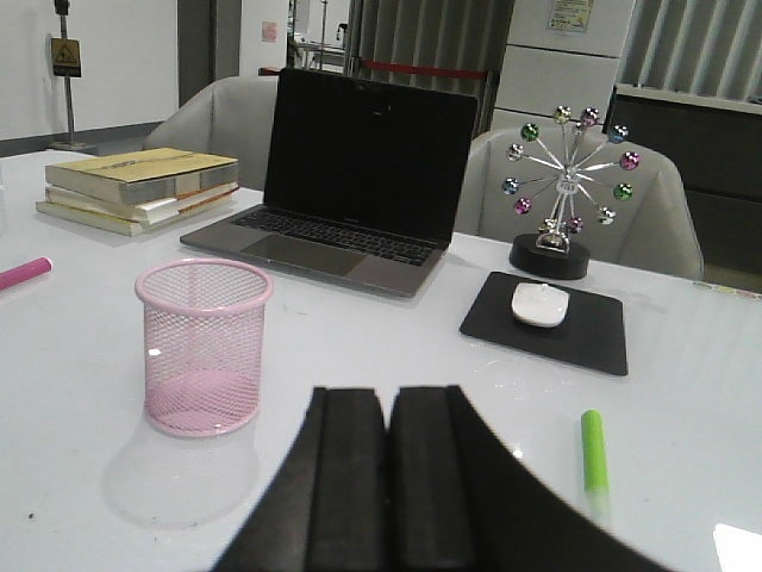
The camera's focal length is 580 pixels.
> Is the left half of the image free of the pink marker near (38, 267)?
No.
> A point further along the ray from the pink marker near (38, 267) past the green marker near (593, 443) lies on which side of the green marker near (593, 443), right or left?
Right.
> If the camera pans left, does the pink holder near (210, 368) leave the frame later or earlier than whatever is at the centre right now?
Later.
